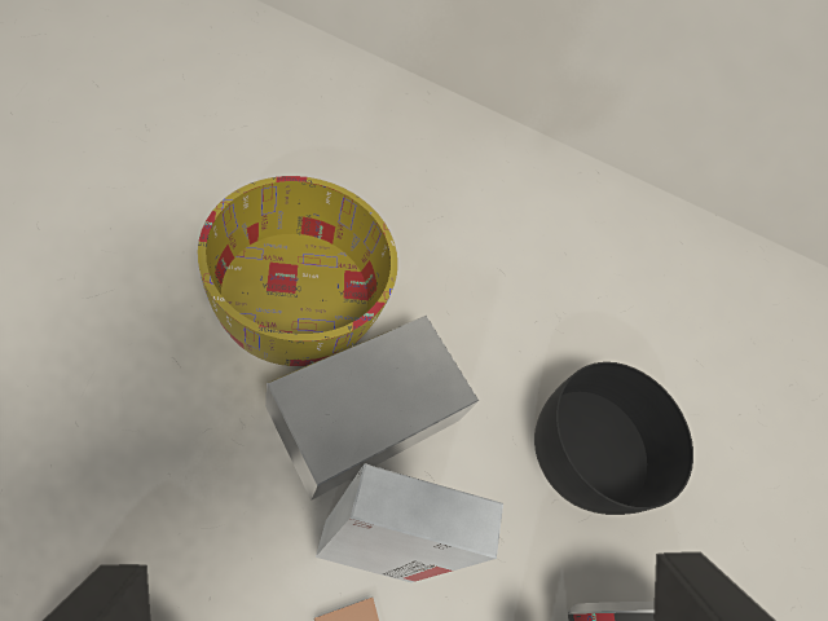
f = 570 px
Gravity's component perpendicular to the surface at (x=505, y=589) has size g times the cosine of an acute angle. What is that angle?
Approximately 0°

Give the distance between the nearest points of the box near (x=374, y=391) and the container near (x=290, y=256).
Approximately 5 mm

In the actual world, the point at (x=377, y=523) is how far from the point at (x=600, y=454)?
Approximately 235 mm

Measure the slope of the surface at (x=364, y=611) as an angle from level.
Approximately 0°

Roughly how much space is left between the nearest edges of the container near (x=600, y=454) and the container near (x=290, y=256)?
Approximately 123 mm

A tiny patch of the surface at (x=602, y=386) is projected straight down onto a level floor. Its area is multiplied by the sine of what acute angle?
Approximately 10°

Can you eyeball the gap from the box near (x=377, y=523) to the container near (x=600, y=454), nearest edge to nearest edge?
Approximately 92 mm

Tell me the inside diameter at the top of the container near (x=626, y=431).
Approximately 92 mm

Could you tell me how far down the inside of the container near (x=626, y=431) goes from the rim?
Approximately 42 mm

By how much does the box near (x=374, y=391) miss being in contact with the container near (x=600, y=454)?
Approximately 49 mm

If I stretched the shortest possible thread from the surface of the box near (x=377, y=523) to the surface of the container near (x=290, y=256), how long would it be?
Approximately 91 mm

